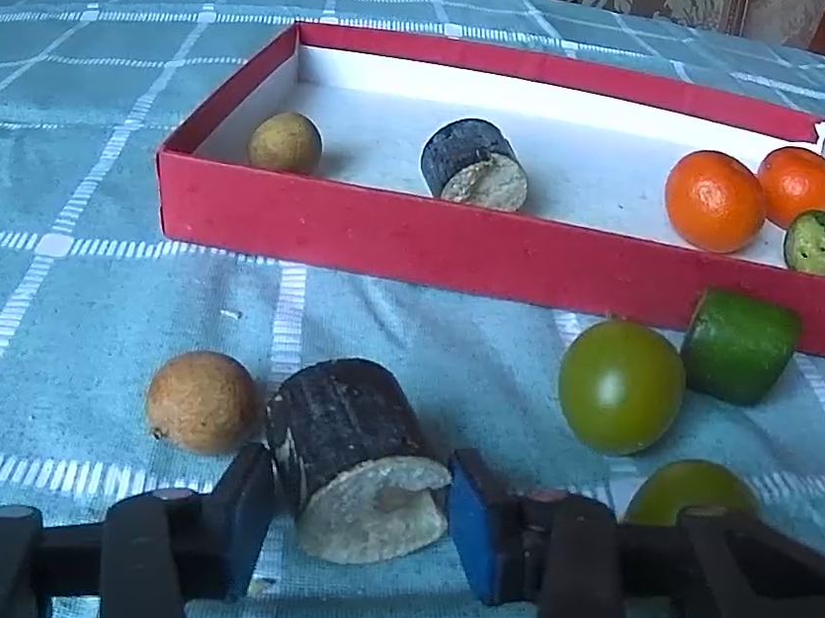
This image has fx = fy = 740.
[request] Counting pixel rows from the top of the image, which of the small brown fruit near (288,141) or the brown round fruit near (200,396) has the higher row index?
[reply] the brown round fruit
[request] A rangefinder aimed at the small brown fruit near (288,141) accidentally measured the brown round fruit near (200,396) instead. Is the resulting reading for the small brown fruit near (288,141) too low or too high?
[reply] too low
